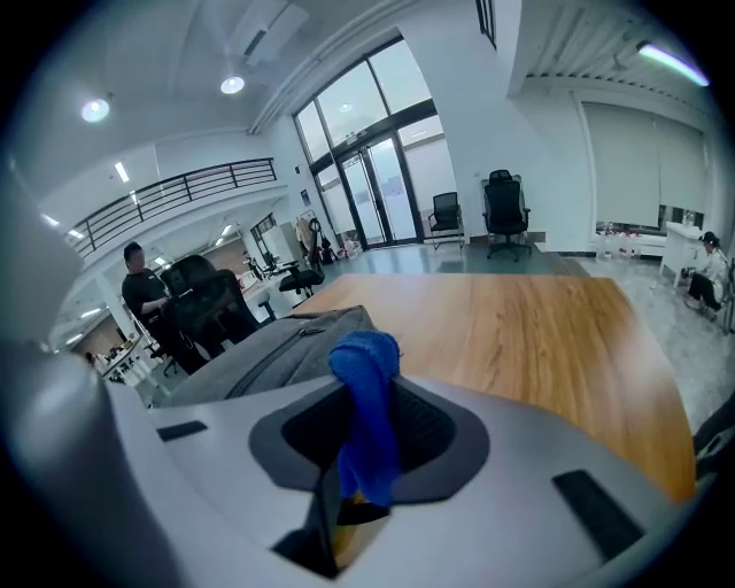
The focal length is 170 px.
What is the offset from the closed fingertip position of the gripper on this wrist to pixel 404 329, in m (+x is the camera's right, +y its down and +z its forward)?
(0.090, 0.040, 0.275)

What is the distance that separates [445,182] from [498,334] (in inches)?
141.22

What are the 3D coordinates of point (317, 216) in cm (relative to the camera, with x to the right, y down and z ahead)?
(-145.9, -206.9, 471.3)

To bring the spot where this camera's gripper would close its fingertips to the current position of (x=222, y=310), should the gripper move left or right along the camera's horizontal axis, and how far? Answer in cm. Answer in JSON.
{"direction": "left", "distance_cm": 84.8}

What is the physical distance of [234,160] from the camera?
11.890 ft

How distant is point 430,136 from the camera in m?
2.568

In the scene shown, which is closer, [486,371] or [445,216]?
[486,371]

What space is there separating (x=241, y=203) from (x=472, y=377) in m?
5.639

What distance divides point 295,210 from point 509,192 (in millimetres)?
5462

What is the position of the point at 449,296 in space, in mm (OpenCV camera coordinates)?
(217, 24, 436)

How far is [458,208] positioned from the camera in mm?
2793

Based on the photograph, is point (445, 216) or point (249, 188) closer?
point (445, 216)

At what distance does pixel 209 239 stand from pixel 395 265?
6.274m

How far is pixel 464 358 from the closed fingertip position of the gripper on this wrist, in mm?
248

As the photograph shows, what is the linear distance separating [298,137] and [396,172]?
336.4cm

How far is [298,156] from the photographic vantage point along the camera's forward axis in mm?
4090

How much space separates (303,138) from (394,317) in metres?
6.018

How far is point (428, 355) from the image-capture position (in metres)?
0.298

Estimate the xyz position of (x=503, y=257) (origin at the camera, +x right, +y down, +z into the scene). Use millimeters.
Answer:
(1935, -430, 2094)

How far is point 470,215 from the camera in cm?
270.7

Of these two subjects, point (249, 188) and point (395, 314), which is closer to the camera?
point (395, 314)

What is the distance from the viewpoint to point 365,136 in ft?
10.266

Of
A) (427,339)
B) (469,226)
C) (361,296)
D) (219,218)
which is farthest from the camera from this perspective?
(219,218)

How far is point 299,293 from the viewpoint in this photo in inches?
90.80

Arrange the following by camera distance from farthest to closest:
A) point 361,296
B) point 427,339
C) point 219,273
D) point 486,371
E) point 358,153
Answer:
point 358,153 > point 219,273 > point 361,296 > point 427,339 > point 486,371

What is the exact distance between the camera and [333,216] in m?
4.845

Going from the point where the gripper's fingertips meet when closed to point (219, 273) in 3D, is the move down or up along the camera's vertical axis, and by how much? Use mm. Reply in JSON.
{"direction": "up", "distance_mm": 128}
